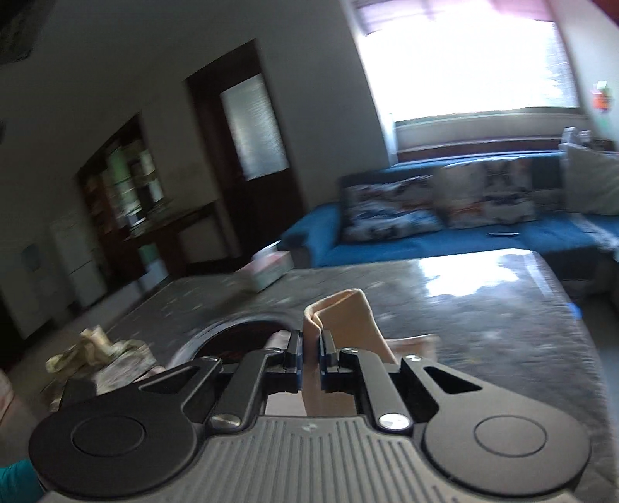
**Depth of the blue sofa seen at (445,240) from the viewer?**
About 146 cm.

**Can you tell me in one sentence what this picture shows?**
A black gripper holds up a beige piece of fabric over a grey table in a living room, with a cushioned sofa and dark wooden furniture in the background.

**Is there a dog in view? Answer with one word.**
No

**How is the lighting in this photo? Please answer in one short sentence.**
The room is dim, with a very bright, overexposed window.

**How far would I have to move to get from the blue sofa seen at (445,240) to pixel (297,24) in a straight line?**
About 196 cm.

**Work out how far pixel (498,384) is from the camera's viewpoint.**
About 27 cm.

